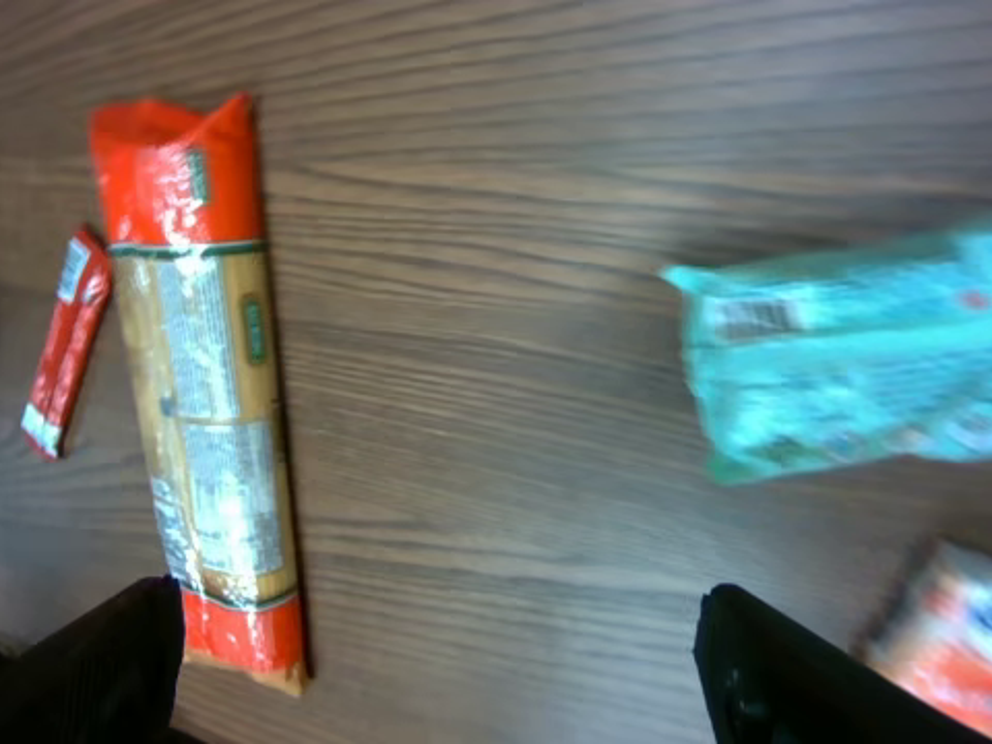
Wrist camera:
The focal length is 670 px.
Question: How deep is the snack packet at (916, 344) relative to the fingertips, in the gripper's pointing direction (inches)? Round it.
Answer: 5

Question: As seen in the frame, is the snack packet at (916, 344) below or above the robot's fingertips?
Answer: above

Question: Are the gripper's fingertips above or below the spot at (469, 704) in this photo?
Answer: above

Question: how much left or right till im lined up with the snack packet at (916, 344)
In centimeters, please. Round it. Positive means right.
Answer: 14

